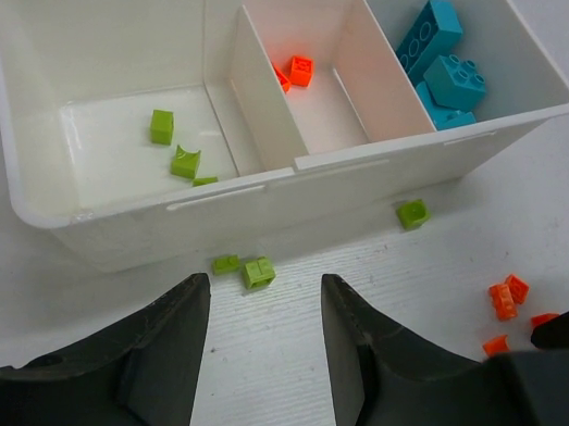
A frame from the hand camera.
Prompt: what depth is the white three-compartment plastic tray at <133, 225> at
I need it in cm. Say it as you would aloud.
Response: Nineteen centimetres

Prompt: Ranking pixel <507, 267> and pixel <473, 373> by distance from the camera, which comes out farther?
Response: Pixel <507, 267>

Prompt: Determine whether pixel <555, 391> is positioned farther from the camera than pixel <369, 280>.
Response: No

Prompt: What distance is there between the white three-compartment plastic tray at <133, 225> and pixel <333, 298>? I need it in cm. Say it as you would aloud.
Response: Eleven centimetres

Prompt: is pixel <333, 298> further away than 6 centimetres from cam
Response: Yes

